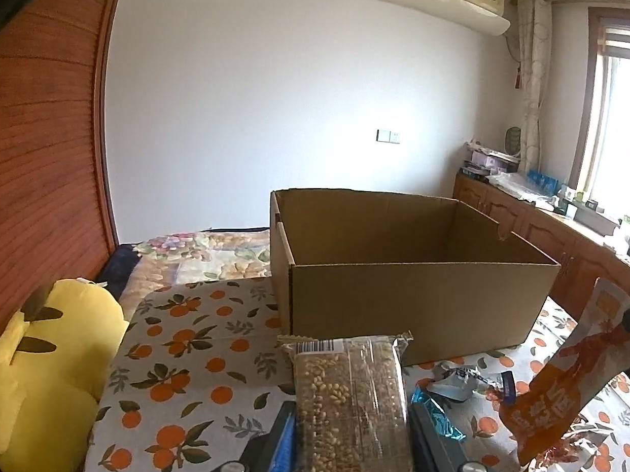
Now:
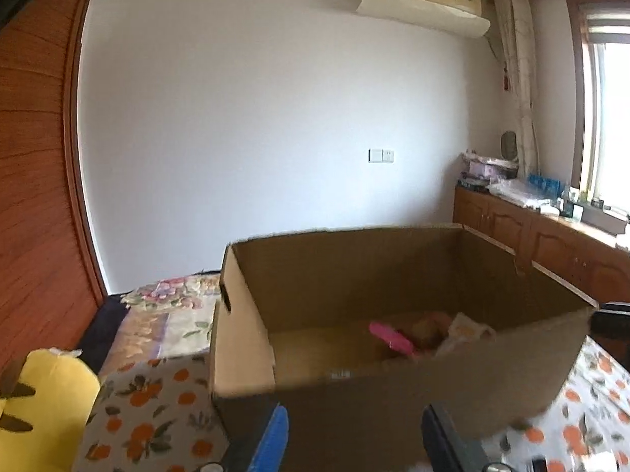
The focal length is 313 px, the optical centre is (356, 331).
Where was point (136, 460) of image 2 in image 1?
[178, 355]
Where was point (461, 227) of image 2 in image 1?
[457, 201]
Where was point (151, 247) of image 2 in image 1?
[157, 205]
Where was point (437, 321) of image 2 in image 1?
hidden
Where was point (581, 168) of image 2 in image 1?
[579, 170]
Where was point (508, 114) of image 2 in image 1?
[516, 111]
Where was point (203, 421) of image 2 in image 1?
[240, 326]
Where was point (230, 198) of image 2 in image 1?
[239, 163]
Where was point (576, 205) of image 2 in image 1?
[571, 204]
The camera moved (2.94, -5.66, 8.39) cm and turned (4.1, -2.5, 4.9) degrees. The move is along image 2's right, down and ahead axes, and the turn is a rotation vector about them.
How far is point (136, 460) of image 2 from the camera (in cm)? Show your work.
Match in image 1: (178, 355)
Lens distortion: too large to triangulate
Depth ~ 21.7 cm
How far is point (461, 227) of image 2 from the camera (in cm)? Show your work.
Match in image 1: (457, 201)
Lens distortion: too large to triangulate
Depth ~ 39.2 cm
